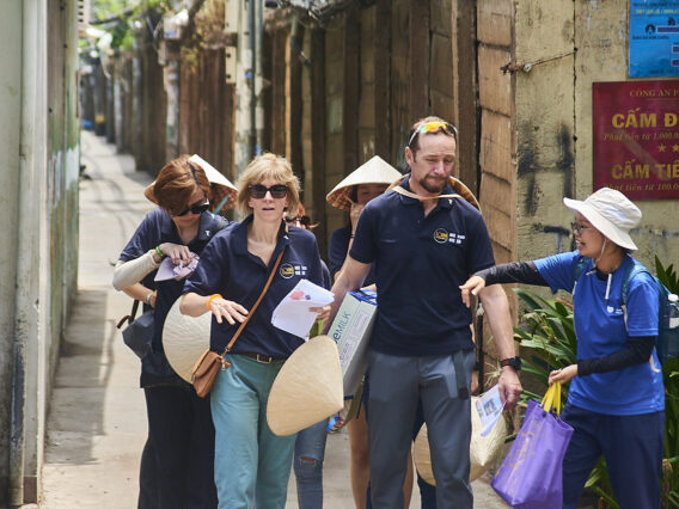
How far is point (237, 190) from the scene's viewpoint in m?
10.9

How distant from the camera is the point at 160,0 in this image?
55.8 meters

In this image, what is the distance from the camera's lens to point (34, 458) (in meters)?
13.1

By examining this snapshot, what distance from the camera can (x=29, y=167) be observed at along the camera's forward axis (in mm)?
12806

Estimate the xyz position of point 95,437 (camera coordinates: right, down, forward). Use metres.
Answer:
(-1.56, 1.17, 16.85)

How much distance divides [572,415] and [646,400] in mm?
459

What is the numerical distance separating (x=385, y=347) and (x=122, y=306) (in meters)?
16.1

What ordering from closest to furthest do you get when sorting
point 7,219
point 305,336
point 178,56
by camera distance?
point 305,336
point 7,219
point 178,56

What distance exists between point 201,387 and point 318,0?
14417 millimetres

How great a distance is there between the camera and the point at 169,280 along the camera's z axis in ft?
37.5

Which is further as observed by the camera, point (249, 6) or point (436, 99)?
point (249, 6)

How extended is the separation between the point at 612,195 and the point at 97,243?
27.5 m

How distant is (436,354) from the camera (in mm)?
10493

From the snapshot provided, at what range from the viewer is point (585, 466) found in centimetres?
1064

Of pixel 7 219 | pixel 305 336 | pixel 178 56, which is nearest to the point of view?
pixel 305 336

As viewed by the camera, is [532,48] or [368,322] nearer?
[368,322]

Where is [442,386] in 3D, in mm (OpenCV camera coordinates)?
(410, 524, 10477)

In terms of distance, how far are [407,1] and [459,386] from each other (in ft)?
31.4

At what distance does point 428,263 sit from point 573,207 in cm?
62

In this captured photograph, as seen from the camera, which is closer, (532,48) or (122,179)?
(532,48)

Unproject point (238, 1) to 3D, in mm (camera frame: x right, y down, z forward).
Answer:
(-1205, -3016, 31506)

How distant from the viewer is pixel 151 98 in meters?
78.9

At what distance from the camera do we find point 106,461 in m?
15.9
